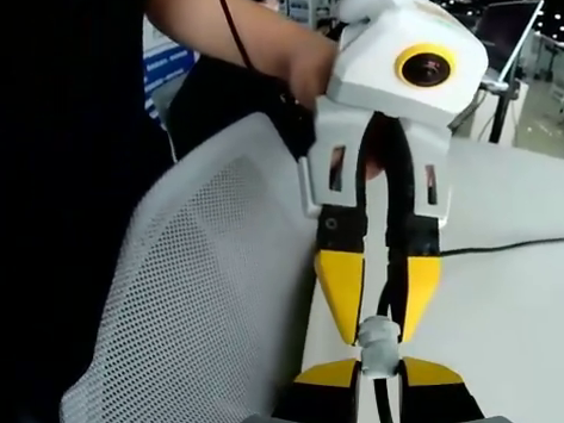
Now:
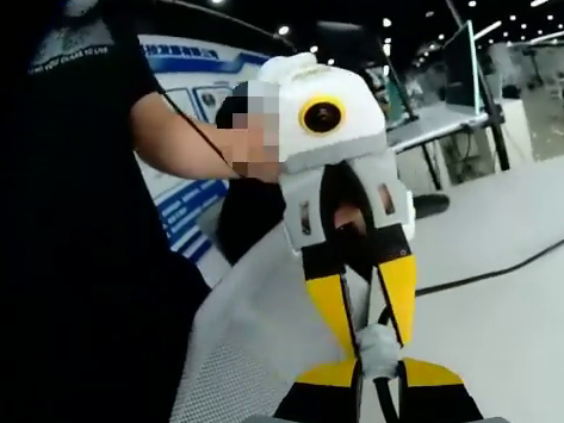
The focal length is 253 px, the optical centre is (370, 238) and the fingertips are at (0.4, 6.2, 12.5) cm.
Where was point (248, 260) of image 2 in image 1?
[202, 158]
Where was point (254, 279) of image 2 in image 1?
[203, 181]
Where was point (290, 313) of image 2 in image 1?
[240, 232]
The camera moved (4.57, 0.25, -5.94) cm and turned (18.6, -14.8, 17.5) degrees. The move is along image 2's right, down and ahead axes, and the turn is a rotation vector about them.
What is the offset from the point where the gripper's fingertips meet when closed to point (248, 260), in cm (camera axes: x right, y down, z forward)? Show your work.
Same point in image 1: (202, 158)
Lens distortion: too large to triangulate
Depth ≈ 28.7 cm
Right of the camera ≈ -15.1 cm
Down from the camera ≈ 2.8 cm
Offset = (right, down, depth) − fingertips = (-15.1, 2.8, 28.7) − (0.4, 6.2, 12.5) = (-15.5, -3.4, 16.2) cm
Between the fingers? no
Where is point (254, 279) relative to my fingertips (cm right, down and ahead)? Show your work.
Same point in image 1: (203, 181)
Lens distortion: too large to triangulate
Depth ≈ 28.0 cm
Right of the camera ≈ -14.0 cm
Down from the camera ≈ 5.0 cm
Offset = (right, down, depth) − fingertips = (-14.0, 5.0, 28.0) − (0.4, 6.2, 12.5) = (-14.4, -1.2, 15.5) cm
Between the fingers? no
